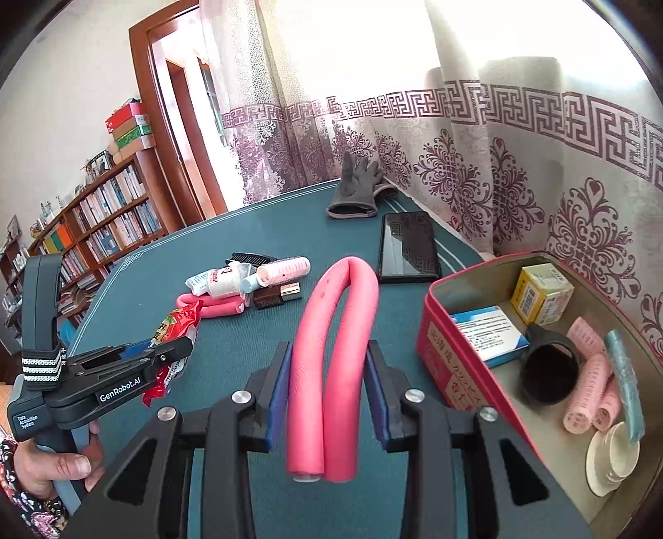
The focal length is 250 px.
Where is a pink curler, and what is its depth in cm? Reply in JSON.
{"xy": [323, 431], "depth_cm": 8.8}
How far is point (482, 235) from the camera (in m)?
0.272
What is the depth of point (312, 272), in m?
0.338
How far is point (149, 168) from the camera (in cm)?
109.1
